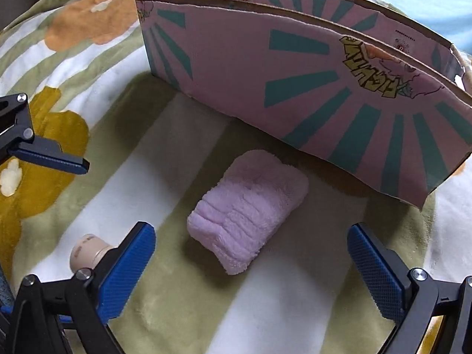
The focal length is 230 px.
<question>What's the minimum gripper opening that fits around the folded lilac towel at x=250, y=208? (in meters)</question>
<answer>0.048</answer>
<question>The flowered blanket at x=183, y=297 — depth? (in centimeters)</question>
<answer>12.4</answer>
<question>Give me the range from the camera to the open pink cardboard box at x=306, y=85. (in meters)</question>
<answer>0.140</answer>
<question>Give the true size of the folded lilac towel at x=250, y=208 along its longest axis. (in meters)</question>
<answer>0.075</answer>
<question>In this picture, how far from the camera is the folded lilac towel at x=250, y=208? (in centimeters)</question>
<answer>13.4</answer>
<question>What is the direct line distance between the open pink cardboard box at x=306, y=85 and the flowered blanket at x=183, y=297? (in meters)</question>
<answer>0.159</answer>
